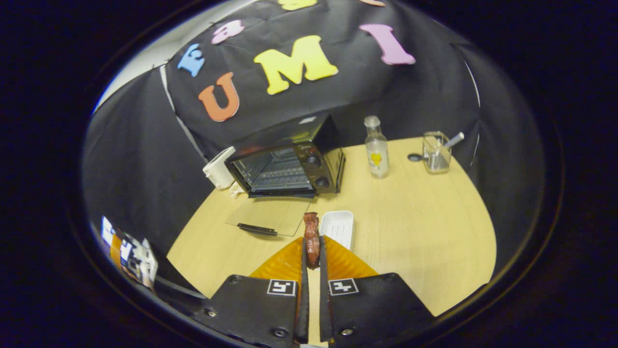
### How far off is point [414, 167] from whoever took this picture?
41.8 cm

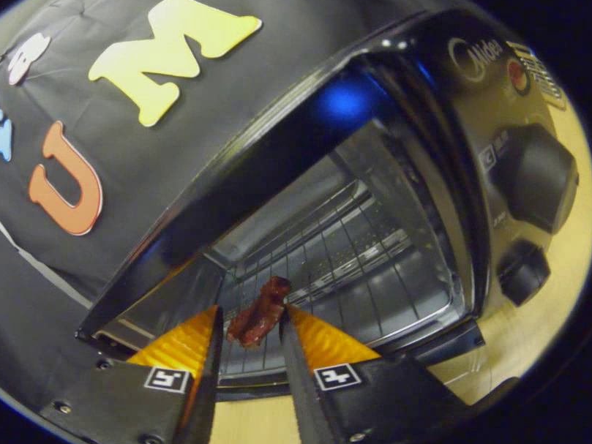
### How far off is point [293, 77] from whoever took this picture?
37.6 cm

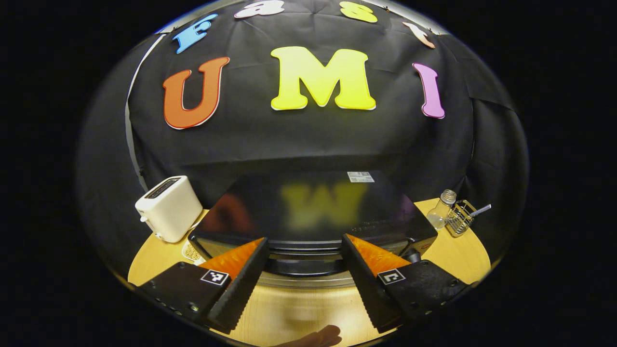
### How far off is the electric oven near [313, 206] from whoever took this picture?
19.1 cm

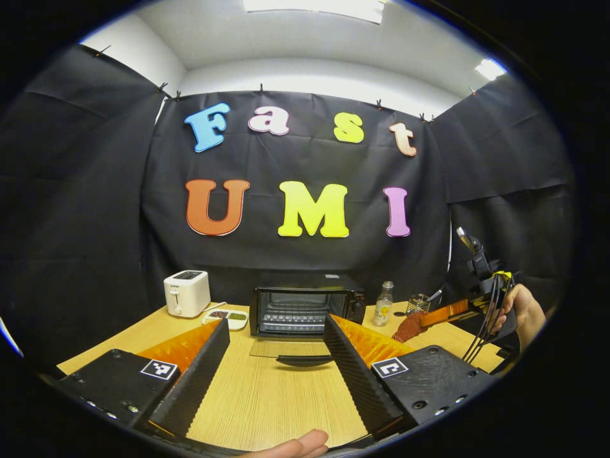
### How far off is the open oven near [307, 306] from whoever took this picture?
69.6 cm

